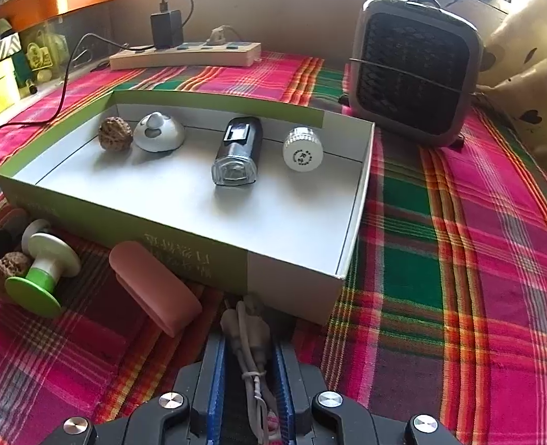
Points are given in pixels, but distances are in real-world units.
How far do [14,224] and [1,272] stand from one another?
0.054m

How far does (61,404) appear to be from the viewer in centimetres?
9.6

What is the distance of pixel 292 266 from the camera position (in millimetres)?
115

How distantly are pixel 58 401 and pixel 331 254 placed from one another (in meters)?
0.154

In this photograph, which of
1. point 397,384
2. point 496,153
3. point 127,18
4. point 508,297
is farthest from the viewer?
point 127,18

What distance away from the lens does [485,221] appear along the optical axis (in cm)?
20.3

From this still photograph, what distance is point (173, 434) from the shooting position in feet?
0.203

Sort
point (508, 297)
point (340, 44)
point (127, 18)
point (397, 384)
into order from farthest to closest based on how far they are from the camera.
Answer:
point (127, 18), point (340, 44), point (508, 297), point (397, 384)

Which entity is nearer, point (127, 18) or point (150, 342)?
point (150, 342)

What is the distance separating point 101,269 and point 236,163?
0.101m

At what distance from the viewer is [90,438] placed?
0.172ft

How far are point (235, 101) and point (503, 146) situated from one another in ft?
1.138

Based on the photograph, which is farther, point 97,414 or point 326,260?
point 326,260

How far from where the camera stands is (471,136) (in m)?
0.327

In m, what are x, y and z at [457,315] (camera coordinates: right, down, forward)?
(0.100, 0.046, 0.142)

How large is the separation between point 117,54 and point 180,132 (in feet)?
1.226

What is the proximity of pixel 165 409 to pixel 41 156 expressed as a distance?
0.231 metres

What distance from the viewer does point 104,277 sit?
0.147 m

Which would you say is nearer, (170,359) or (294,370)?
(294,370)

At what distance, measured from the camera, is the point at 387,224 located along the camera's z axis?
0.188m

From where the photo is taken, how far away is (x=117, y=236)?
0.474ft

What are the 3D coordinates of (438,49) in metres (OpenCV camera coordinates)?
(0.141, -0.150, 0.212)

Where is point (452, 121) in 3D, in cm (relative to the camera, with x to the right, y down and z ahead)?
(16.1, -9.4, 23.9)
